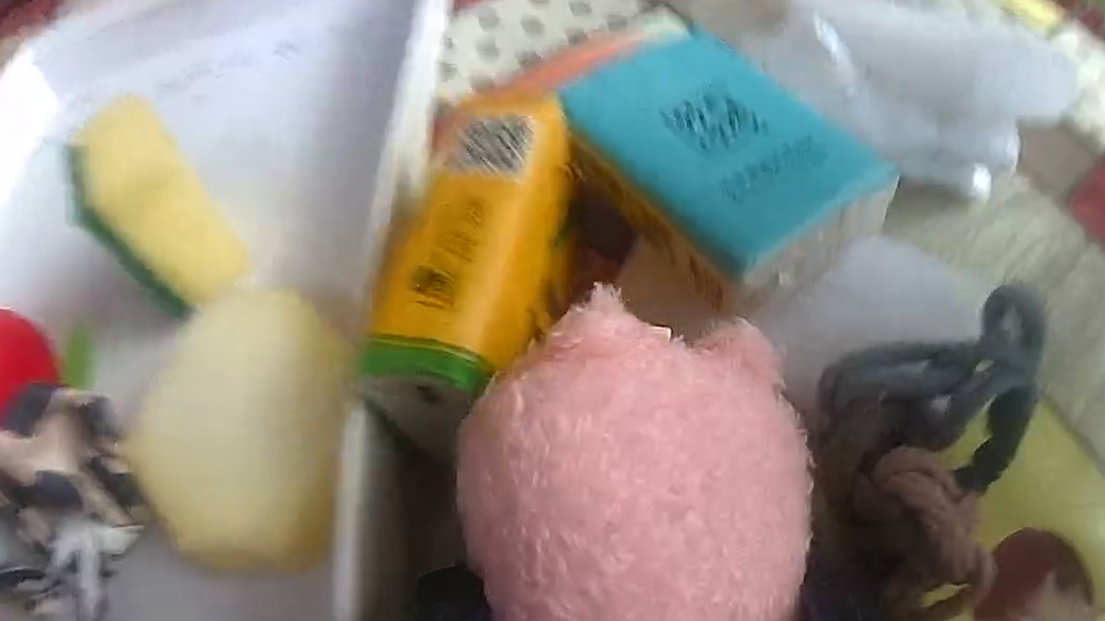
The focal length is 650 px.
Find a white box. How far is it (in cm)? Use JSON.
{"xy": [253, 25], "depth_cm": 22.8}
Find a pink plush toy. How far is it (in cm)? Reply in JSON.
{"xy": [633, 532], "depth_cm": 7.9}
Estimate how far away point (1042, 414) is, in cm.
15.9
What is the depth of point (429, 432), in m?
0.119
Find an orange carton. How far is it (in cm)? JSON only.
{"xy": [474, 237], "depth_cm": 11.5}
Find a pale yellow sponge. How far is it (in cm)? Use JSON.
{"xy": [242, 432], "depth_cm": 12.2}
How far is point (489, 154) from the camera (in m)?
0.124
